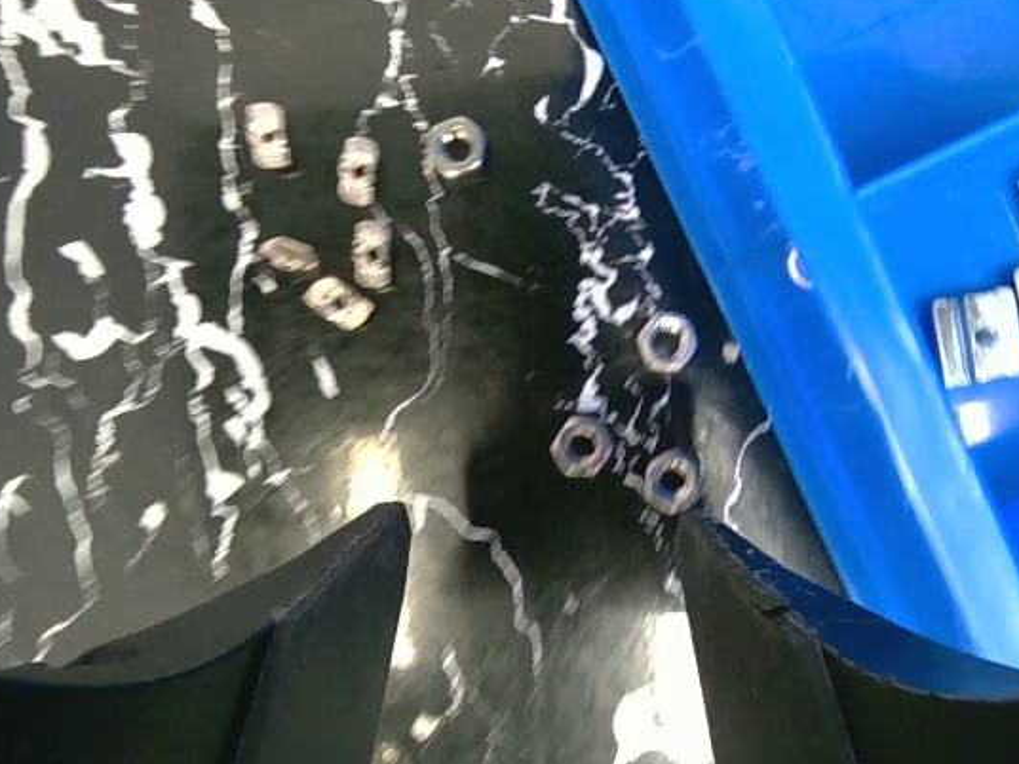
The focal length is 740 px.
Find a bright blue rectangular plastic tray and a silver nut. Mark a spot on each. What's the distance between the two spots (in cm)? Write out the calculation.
Bright blue rectangular plastic tray: pixel (856, 120), depth ≈ 17.4 cm
Silver nut: pixel (580, 449), depth ≈ 18.7 cm
Offset across the image ≈ 10.1 cm
Depth offset = 18.7 − 17.4 = 1.3 cm
Straight-line distance = √(offset across the image² + depth offset²) = √(10.1² + 1.3²) = 10.2 cm
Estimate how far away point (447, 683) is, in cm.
19.4
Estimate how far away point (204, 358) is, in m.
0.19
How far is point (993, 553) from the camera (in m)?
0.10
